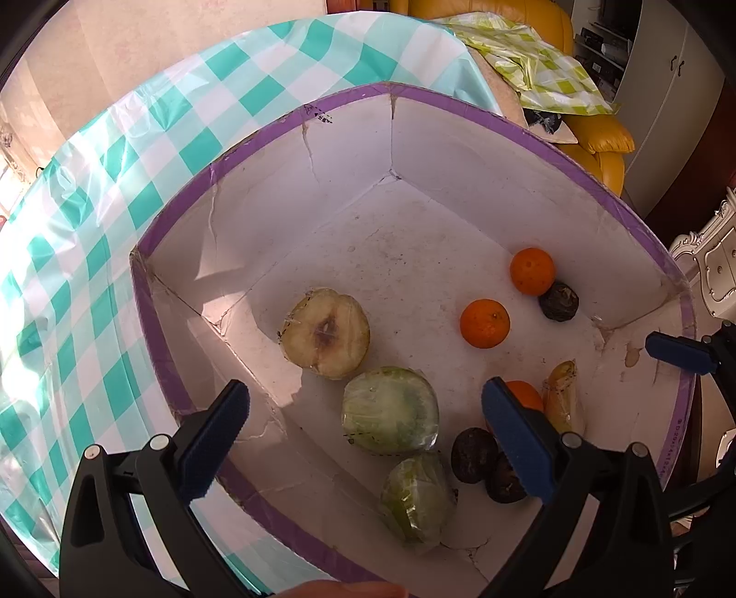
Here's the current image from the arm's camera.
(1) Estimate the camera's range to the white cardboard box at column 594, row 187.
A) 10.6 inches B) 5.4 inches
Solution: B)
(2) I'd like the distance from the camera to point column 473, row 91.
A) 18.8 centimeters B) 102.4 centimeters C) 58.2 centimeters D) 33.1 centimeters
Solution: A)
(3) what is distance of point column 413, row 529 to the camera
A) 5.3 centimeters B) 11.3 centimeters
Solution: B)
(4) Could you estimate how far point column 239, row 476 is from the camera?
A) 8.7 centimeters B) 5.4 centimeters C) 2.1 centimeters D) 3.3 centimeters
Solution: A)
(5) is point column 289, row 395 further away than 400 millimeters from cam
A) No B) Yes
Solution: A)
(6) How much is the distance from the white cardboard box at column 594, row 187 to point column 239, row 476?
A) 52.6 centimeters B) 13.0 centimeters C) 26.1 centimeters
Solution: C)
